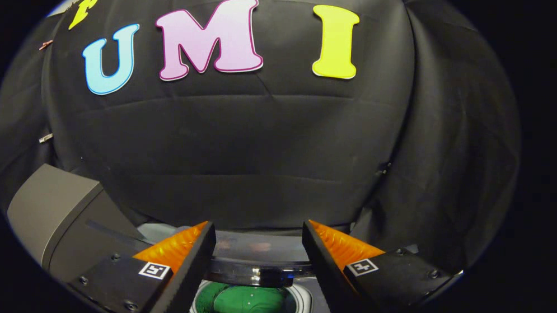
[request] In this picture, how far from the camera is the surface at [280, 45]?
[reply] About 0.483 m.
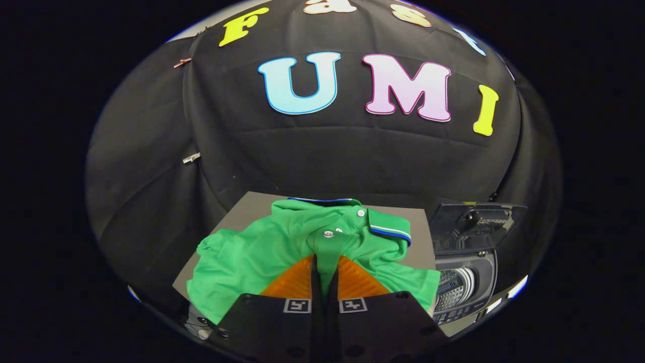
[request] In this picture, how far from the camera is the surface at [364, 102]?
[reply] About 0.585 m.
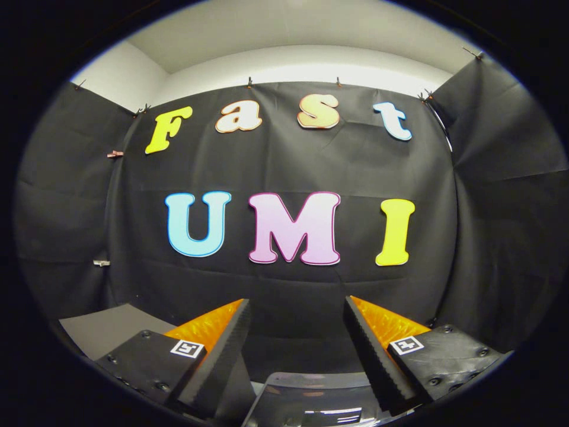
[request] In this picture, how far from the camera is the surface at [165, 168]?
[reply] About 0.941 m.
